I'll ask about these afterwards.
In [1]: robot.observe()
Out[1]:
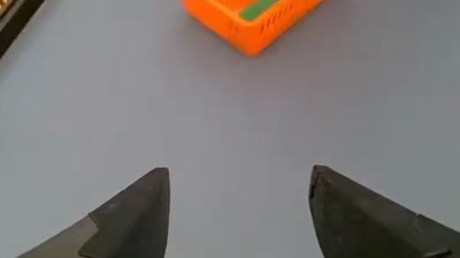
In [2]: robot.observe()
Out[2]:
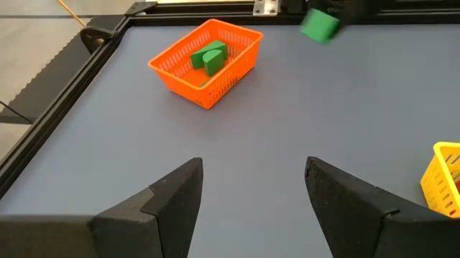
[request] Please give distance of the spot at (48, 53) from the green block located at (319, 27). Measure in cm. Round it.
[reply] about 272 centimetres
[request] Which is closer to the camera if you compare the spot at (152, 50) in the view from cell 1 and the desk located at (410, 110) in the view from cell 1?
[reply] the desk located at (410, 110) in the view from cell 1
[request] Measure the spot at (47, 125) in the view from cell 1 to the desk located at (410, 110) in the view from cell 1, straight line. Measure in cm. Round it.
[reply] about 30 centimetres
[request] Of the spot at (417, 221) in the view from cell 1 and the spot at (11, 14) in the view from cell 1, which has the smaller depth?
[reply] the spot at (417, 221) in the view from cell 1
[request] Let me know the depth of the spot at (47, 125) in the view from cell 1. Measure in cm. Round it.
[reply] about 32 centimetres
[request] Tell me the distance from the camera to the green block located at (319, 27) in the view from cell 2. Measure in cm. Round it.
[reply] about 28 centimetres
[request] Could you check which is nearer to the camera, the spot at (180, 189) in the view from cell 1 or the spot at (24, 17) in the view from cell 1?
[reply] the spot at (180, 189) in the view from cell 1
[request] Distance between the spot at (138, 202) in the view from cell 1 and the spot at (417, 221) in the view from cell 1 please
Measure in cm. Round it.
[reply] about 6 centimetres
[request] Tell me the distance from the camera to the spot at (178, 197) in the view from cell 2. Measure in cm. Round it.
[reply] about 7 centimetres
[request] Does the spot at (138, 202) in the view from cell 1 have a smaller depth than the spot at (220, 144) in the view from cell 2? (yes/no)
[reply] yes
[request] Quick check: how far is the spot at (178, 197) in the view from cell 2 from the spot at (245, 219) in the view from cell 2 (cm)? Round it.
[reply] about 20 centimetres
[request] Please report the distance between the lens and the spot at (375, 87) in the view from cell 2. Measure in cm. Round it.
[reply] about 35 centimetres
